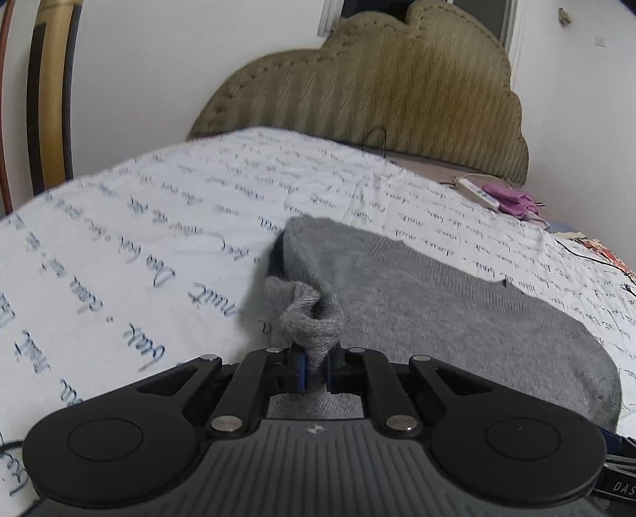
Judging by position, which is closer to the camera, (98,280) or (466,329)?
(98,280)

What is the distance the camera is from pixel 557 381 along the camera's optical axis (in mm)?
193

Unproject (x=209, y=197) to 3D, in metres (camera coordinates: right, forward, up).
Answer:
(-0.138, 0.359, 0.079)

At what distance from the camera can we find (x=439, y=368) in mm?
85

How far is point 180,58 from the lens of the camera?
2.278ft

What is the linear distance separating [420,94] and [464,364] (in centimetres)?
115.8

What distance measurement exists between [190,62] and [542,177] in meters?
2.156

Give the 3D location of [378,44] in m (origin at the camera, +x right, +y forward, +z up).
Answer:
(0.216, 0.840, 0.758)

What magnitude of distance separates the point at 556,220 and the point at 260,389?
165.6 cm

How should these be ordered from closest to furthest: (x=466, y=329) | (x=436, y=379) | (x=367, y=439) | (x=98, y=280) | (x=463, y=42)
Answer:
(x=367, y=439) < (x=436, y=379) < (x=98, y=280) < (x=466, y=329) < (x=463, y=42)

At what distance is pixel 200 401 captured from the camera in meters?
0.070

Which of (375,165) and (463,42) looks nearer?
(375,165)

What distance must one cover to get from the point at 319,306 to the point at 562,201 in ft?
7.104

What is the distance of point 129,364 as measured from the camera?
15.2 cm

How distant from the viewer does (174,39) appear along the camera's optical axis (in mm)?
649

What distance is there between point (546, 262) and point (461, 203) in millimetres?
229

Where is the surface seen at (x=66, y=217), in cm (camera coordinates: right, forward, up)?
(-29.1, 25.1, 5.0)

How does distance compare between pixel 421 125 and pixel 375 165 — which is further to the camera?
pixel 421 125

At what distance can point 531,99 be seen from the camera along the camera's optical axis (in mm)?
1326

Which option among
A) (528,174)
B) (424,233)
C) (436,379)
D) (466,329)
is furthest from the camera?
(528,174)

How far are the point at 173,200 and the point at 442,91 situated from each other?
47.52 inches

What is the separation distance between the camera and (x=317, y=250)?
0.290m

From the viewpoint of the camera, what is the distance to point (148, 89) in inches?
27.58
